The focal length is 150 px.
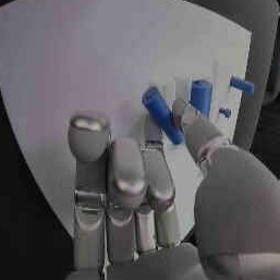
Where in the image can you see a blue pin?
(162, 113)

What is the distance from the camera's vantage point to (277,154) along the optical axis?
961mm

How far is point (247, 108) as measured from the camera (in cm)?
37.9

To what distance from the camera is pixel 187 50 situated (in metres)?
0.155

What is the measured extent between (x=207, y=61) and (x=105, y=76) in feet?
0.471

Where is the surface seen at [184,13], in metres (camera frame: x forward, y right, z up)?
(0.136, 0.042, 0.114)

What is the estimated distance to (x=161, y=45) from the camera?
0.444 ft

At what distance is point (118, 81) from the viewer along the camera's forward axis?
4.85 inches

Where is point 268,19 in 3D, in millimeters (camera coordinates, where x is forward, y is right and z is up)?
(287, 374, 333)

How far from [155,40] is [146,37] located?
0.034 feet

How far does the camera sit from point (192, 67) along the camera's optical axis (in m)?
0.167

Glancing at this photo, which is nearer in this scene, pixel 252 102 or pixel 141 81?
pixel 141 81

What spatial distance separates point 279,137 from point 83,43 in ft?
6.119

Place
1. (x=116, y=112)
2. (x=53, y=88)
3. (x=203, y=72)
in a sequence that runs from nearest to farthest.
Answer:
1. (x=53, y=88)
2. (x=116, y=112)
3. (x=203, y=72)

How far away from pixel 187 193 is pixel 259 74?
1.384 feet

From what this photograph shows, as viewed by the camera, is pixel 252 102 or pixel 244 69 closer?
pixel 244 69

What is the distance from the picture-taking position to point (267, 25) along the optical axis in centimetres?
29.4

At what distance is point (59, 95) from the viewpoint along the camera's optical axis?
0.328ft
